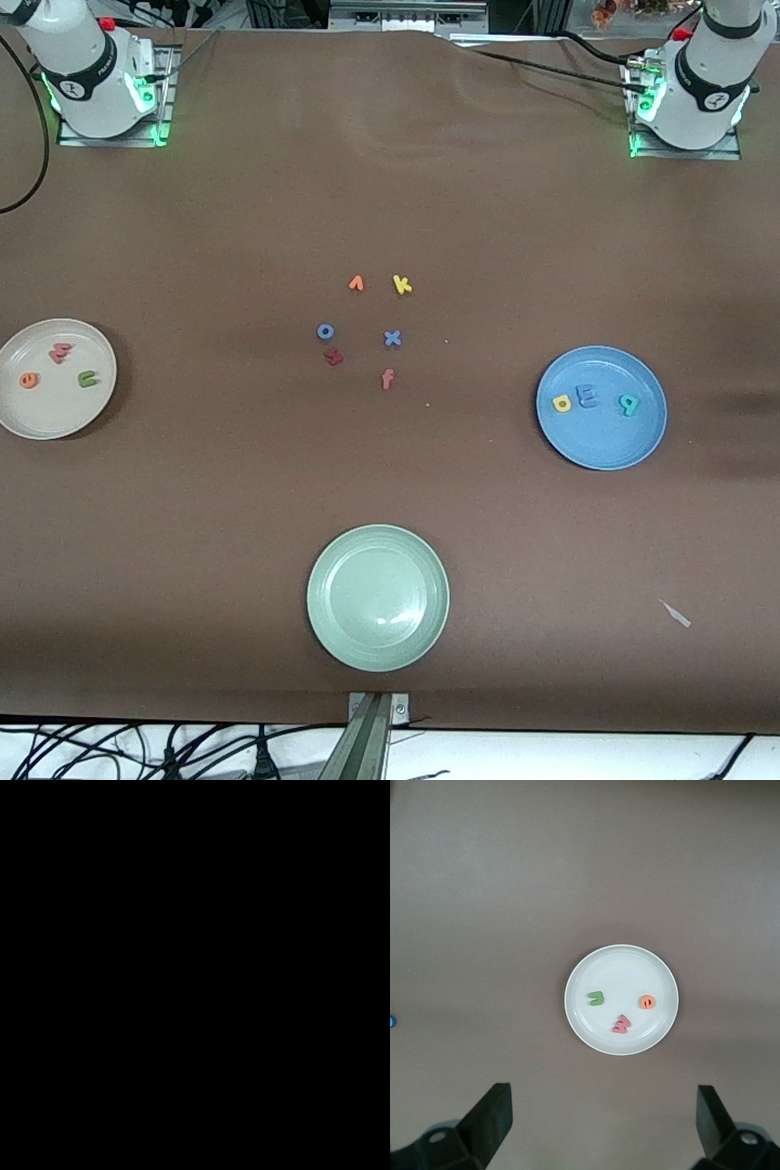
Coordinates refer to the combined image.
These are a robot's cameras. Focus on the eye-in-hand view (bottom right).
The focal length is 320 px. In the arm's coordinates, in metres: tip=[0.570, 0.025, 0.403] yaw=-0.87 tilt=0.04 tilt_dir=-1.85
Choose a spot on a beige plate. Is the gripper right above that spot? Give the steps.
Beige plate: at (622, 963)
Spot straight below the gripper: (614, 977)
Offset right in the picture ≈ 0.014 m
Offset up in the picture ≈ 0.024 m
Picture right, in the arm's axes = (cos(yaw), sin(yaw)) = (cos(-0.87), sin(-0.87)) = (0.645, -0.764)
Picture up, in the arm's axes = (-sin(yaw), cos(yaw)) = (0.764, 0.645)
Move = offset right × picture right + offset up × picture up = 0.014 × (0.645, -0.764) + 0.024 × (0.764, 0.645) = (0.027, 0.005) m
Target = tip + move = (0.570, 0.025) + (0.027, 0.005) = (0.597, 0.030) m
Distance to move = √(0.027² + 0.005²) = 0.027 m
Lined up (within 0.02 m)? 0.027 ≥ 0.02, so no
